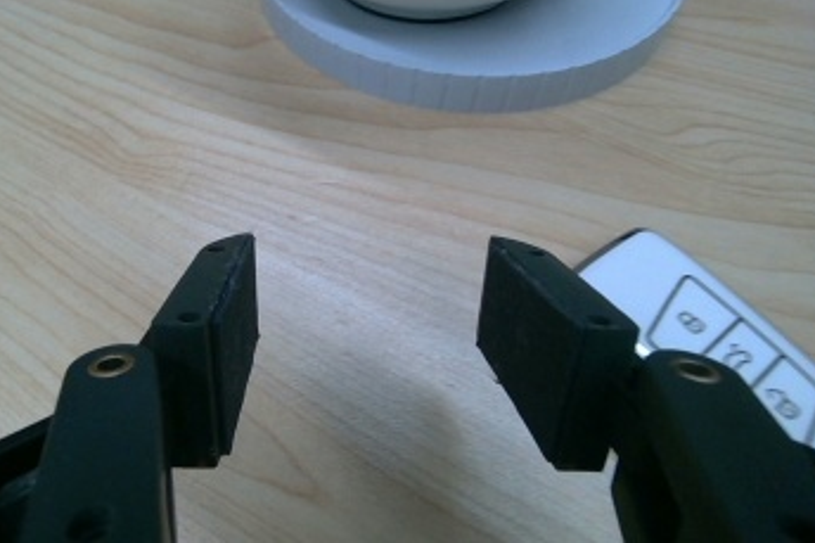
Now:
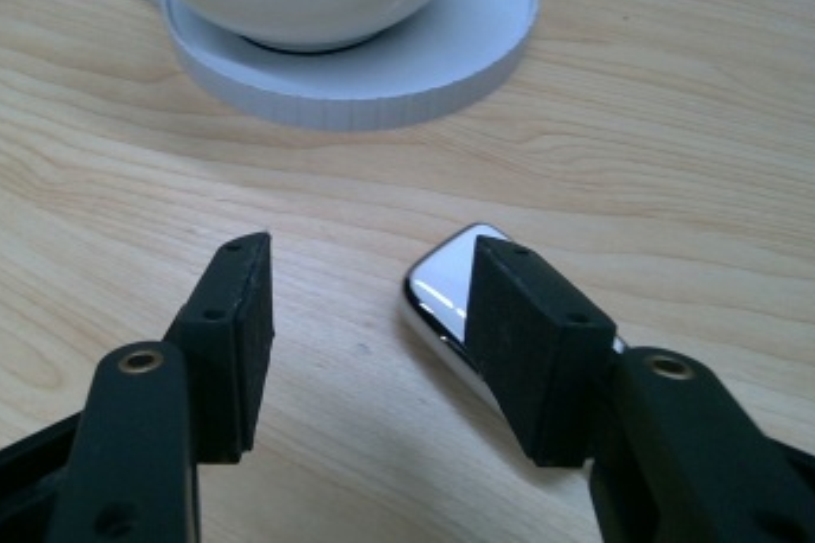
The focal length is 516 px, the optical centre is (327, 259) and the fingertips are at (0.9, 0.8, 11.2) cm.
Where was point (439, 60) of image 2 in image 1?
[574, 37]
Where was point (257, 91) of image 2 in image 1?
[365, 60]
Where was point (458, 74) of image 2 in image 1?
[598, 54]
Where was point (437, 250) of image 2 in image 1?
[599, 255]
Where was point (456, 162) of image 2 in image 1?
[594, 154]
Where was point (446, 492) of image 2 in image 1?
out of view
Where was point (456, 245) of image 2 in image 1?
[618, 251]
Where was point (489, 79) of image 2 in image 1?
[633, 60]
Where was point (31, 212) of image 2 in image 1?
[114, 186]
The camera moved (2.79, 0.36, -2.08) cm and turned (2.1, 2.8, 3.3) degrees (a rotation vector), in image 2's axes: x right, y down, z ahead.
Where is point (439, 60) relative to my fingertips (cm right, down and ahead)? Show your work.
Same point in image 1: (574, 37)
Lens distortion: small
Without the rotation = (574, 37) rotated by (-2.1, -2.8, -3.3) degrees = (528, 51)
Shift in x = 528 - 439 = 89 px
Pixels from centre = 528 - 327 = 201 px
Depth = (focal length × move right - pixels from centre × move ahead) / shift = (516 × 2.79 - 201 × (-2.08)) / 89 = (1439.64 - (-418.08)) / 89 = 1857.72 / 89 = 20.9 cm
Right of the camera = (x - centre x) × depth / focal length = (439 - 327) × 20.9 / 516 = 4.5 cm
Down from the camera = (y - centre y) × depth / focal length = (60 - 259) × 20.9 / 516 = -8.1 cm
From the fingertips = (right, down, depth) - fingertips = (4.5, -8.1, 20.9) - (0.9, 0.8, 11.2) = (3.6, -8.9, 9.7) cm
Between the fingers? no
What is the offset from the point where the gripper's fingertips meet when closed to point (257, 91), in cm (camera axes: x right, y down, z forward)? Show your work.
Same point in image 1: (365, 60)
Lens distortion: small
Without the rotation = (365, 60) rotated by (-2.1, -2.8, -3.3) degrees = (329, 81)
Shift in x = 329 - 257 = 72 px
Pixels from centre = 329 - 327 = 2 px
Depth = (focal length × move right - pixels from centre × move ahead) / shift = (516 × 2.79 - 2 × (-2.08)) / 72 = (1439.64 - (-4.16)) / 72 = 1443.8 / 72 = 20.1 cm
Right of the camera = (x - centre x) × depth / focal length = (257 - 327) × 20.1 / 516 = -2.7 cm
Down from the camera = (y - centre y) × depth / focal length = (91 - 259) × 20.1 / 516 = -6.5 cm
From the fingertips = (right, down, depth) - fingertips = (-2.7, -6.5, 20.1) - (0.9, 0.8, 11.2) = (-3.6, -7.3, 8.9) cm
Between the fingers? no
